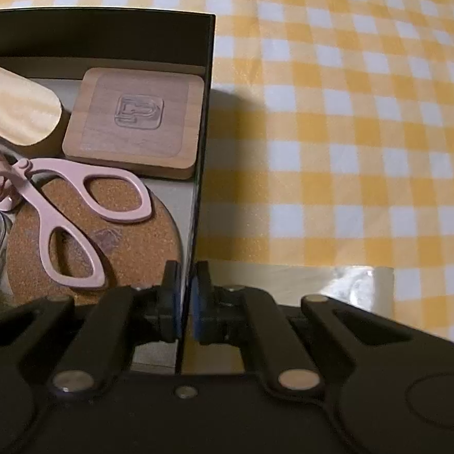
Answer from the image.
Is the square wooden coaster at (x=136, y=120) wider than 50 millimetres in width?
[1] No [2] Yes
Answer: [2]
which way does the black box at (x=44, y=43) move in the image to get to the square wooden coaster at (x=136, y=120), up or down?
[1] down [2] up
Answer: [1]
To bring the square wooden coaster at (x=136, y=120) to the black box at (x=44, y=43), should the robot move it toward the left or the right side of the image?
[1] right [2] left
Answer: [2]
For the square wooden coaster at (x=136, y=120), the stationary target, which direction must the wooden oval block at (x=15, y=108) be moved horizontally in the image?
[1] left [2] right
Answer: [2]
